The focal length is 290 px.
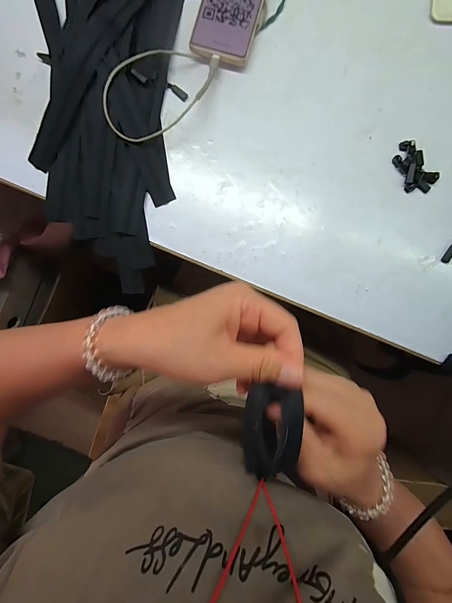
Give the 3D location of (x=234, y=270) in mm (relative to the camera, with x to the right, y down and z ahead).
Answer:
(12, -40, 378)

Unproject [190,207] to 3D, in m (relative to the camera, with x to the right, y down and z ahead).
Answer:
(-0.047, -0.125, 0.382)

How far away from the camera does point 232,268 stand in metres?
0.379

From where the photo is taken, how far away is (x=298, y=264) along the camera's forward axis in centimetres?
37.4

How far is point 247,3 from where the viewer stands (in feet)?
1.185

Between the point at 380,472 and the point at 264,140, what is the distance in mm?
388

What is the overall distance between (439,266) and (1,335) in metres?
0.475

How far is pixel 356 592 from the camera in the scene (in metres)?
0.201

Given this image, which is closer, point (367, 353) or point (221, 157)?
point (221, 157)

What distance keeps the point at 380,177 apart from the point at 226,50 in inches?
9.96

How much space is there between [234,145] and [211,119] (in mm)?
47

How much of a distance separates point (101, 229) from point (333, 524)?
1.329ft

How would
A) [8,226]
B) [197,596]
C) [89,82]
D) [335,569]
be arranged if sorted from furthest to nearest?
[8,226] > [89,82] > [335,569] > [197,596]

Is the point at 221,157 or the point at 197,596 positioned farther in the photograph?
the point at 221,157

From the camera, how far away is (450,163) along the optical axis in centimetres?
35.9

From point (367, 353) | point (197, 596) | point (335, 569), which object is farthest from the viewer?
point (367, 353)

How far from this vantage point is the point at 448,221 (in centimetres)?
36.5

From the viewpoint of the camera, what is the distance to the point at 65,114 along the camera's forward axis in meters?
0.370

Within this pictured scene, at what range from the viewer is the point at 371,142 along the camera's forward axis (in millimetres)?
369

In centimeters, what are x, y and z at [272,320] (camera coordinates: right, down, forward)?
(3.2, 1.3, 19.6)

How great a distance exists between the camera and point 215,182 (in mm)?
379

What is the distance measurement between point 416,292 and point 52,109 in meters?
0.519
